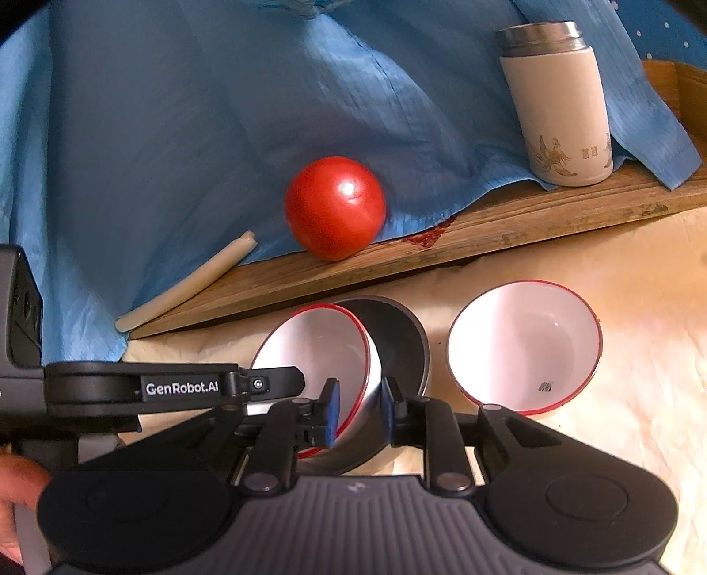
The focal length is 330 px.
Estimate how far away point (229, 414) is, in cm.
8.5
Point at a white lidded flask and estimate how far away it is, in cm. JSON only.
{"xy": [561, 111], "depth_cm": 14.3}
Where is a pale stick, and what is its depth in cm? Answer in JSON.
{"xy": [190, 283], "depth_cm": 31.4}
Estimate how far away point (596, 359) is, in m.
0.129
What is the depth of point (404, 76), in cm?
18.7
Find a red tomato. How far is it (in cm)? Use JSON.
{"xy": [336, 208], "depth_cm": 20.4}
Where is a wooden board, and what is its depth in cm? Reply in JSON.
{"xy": [486, 235], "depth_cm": 18.5}
